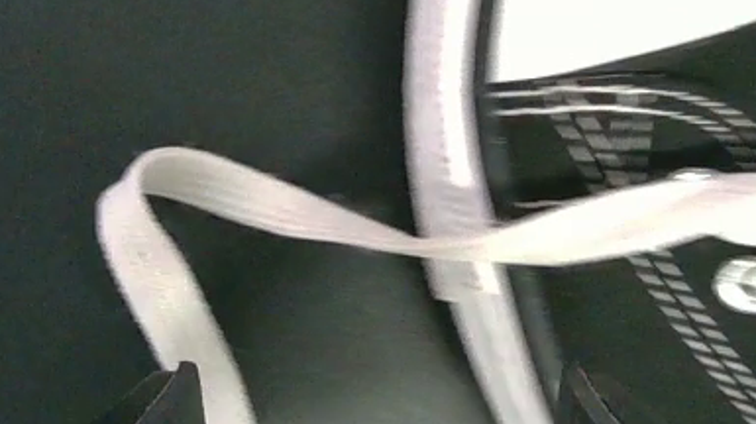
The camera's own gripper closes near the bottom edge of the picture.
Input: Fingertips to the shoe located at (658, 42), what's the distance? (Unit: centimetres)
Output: 6.7
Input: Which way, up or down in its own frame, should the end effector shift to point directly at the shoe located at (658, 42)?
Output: up
